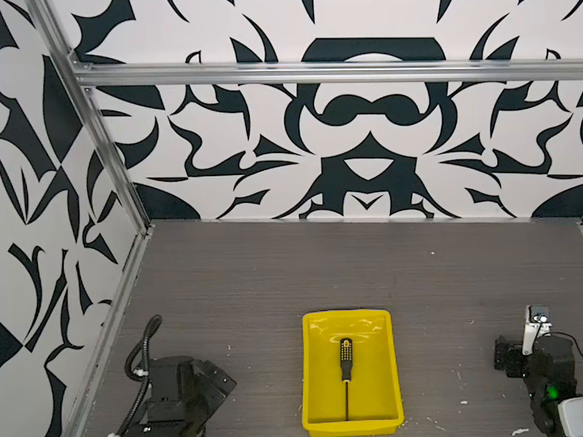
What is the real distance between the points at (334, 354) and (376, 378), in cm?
10.5
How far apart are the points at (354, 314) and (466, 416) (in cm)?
29.2
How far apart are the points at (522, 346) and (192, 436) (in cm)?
58.7
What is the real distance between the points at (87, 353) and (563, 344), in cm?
96.6
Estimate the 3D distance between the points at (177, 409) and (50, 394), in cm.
42.7
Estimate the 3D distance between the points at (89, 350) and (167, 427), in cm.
53.8
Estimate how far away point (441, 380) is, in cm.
95.7
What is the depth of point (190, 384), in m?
0.688
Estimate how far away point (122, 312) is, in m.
1.096
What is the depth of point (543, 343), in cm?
76.4
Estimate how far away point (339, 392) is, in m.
0.935
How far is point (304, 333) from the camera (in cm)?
93.7
